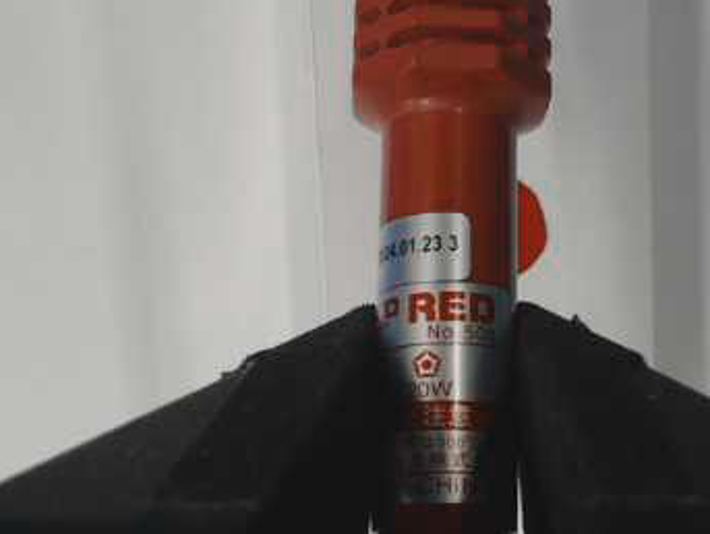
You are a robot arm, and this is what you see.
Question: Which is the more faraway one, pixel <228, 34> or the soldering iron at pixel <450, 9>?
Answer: pixel <228, 34>

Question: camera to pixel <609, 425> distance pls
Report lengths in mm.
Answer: 100 mm

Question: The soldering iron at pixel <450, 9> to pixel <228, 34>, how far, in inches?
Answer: 3.9 in

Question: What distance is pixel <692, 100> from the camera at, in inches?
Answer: 9.8 in

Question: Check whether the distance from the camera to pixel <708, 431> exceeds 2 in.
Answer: yes

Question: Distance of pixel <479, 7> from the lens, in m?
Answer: 0.153 m

